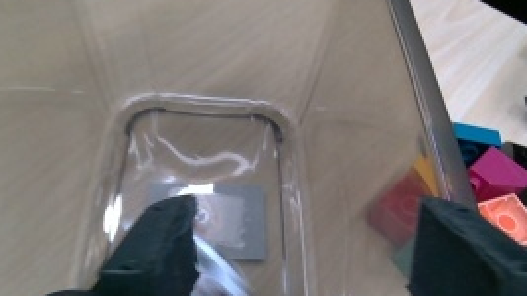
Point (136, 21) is 5.8 centimetres above the table.
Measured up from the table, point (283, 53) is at 4.6 centimetres.
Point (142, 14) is 6.3 centimetres above the table.
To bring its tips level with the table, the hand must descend 13.0 centimetres.
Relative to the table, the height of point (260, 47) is 4.8 centimetres.
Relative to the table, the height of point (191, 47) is 4.2 centimetres.
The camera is 22.9 centimetres above the table.
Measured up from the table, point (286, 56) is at 4.4 centimetres.
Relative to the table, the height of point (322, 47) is 6.1 centimetres.
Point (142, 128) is 0.0 centimetres above the table.
